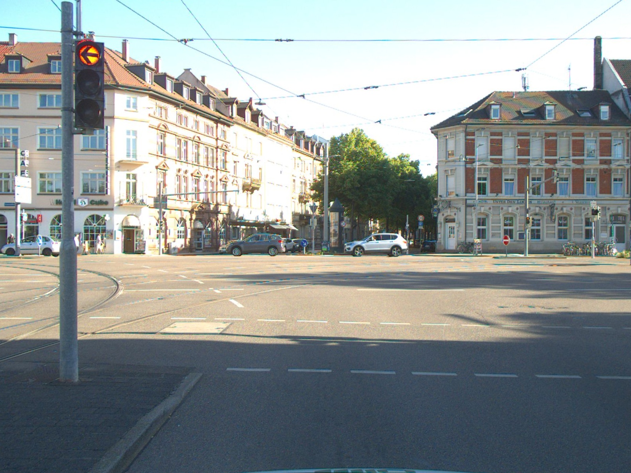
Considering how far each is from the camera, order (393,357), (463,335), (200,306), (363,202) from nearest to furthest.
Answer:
1. (393,357)
2. (463,335)
3. (200,306)
4. (363,202)

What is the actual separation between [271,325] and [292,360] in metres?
2.76

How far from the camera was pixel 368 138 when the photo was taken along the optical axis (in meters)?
69.9

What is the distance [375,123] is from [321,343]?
16.2m

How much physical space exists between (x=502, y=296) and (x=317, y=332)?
7.27 m

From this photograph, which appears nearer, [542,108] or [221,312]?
[221,312]

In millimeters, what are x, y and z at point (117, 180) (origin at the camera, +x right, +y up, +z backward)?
(-17715, 4796, -57544)

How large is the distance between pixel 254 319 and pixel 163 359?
11.3 feet

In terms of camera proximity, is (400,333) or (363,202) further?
(363,202)

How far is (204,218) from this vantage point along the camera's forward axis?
7005 cm

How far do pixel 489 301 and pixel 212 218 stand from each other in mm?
60749

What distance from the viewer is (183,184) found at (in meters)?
66.5

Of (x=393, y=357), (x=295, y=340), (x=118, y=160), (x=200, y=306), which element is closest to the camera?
(x=393, y=357)

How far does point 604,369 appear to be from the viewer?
7.34 meters

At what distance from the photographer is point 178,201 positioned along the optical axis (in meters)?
65.1

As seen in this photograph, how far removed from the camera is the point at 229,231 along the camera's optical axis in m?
76.4

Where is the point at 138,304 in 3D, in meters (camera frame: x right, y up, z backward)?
(-3.54, -1.30, -12.82)

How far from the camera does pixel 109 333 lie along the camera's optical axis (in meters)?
9.16

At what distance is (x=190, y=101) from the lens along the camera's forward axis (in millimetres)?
69246

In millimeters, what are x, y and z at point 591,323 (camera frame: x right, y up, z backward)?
(4815, -1456, -11004)

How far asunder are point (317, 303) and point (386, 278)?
25.3 feet

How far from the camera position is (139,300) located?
13.7 m

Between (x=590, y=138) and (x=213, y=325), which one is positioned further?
(x=590, y=138)
